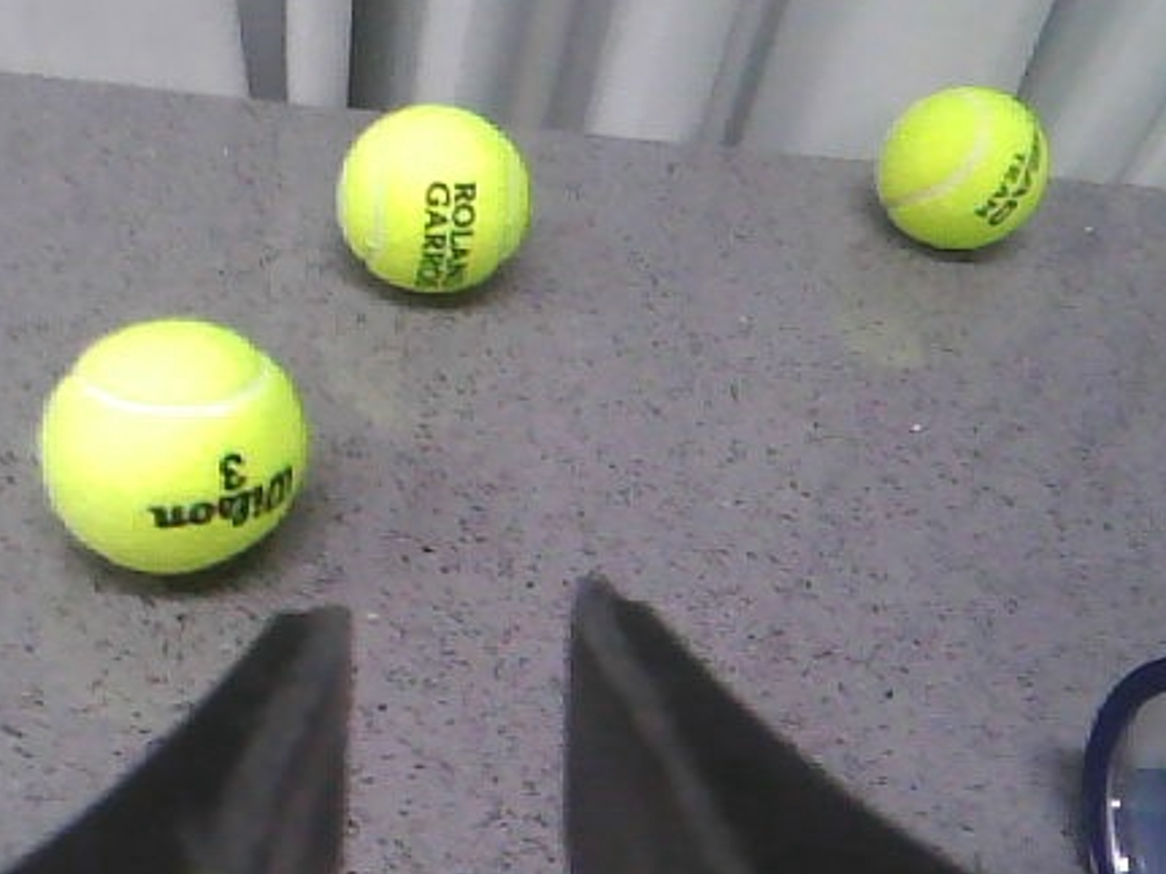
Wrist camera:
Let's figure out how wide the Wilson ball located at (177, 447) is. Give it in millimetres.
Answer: 69 millimetres.
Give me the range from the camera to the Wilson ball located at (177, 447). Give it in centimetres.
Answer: 32.7 centimetres.
